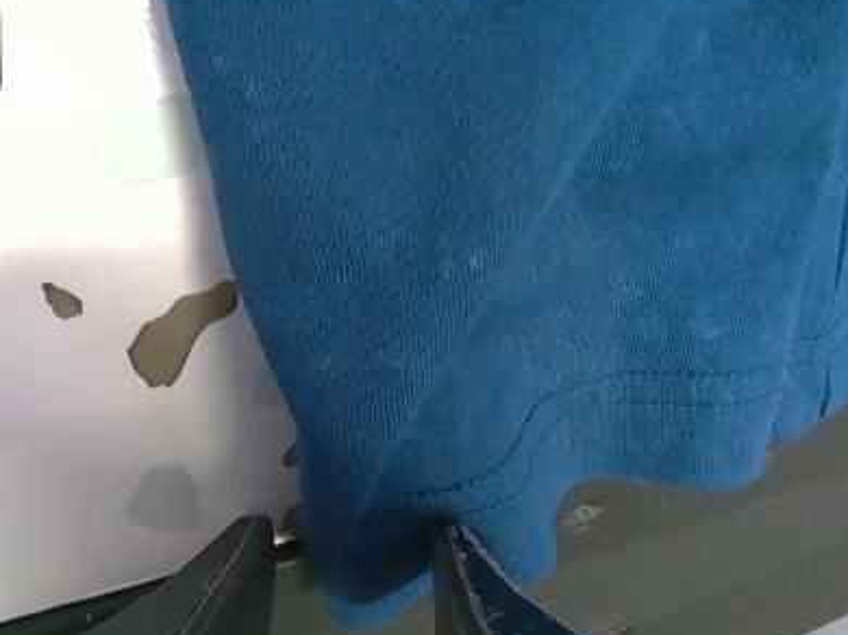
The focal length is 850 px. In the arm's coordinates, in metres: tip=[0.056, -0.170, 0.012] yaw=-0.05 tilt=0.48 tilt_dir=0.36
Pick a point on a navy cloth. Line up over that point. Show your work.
Navy cloth: at (612, 168)
Going straight down, the gripper lands at: (349, 534)
Gap right in the picture ≈ 0.045 m
Gap up in the picture ≈ 0.059 m
Picture right, in the arm's axes = (cos(yaw), sin(yaw)) = (cos(-0.05), sin(-0.05)) = (0.999, -0.050)
Picture up, in the arm's axes = (-sin(yaw), cos(yaw)) = (0.050, 0.999)
Move = gap right * picture right + gap up * picture up = 0.045 * (0.999, -0.050) + 0.059 * (0.050, 0.999) = (0.048, 0.057) m
Goal = tip + move = (0.056, -0.170) + (0.048, 0.057) = (0.104, -0.113) m
Length of the move = sqrt(0.048^2 + 0.057^2) = 0.075 m
Lined up before moving (within 0.02 m)? 0.075 >= 0.02, so no
